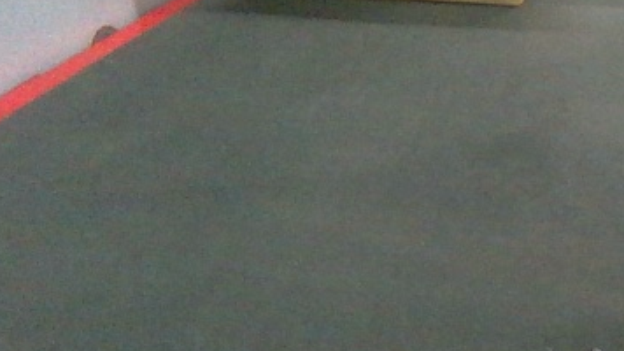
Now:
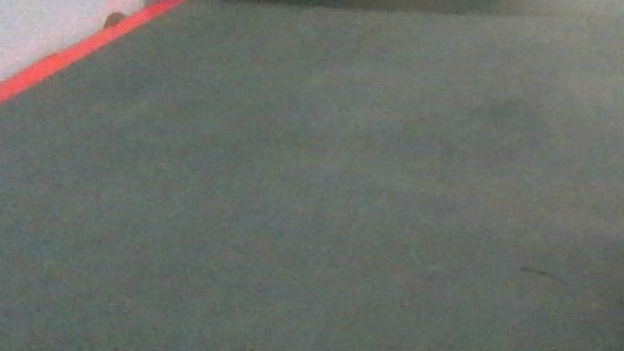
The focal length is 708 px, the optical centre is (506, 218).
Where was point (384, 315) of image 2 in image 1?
out of view
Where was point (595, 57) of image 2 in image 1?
[608, 81]
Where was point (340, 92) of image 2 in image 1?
[335, 124]
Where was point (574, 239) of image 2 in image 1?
[580, 317]
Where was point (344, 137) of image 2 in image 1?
[335, 182]
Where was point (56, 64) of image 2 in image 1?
[38, 87]
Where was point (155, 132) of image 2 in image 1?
[133, 174]
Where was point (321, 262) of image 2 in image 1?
[300, 345]
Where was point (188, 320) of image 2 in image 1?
out of view
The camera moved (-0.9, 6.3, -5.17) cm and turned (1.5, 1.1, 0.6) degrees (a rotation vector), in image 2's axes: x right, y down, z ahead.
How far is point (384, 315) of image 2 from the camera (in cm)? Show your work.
Match in image 1: out of view, so can't triangulate
Estimated depth ≈ 44.8 cm
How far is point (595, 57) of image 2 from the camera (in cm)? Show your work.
Match in image 1: (608, 81)
Lens distortion: small
Without the rotation = (608, 81) rotated by (-1.5, -1.1, -0.6) degrees = (592, 99)
Parallax in y = 99 - 57 = 42 px
Pixels from centre = 99 - 218 = -119 px
Depth = (focal length × move down - pixels from centre × move ahead) / parallax = (708 × 6.3 - (-119) × (-5.17)) / 42 = (4460.4 - 615.23) / 42 = 3845.17 / 42 = 91.6 cm
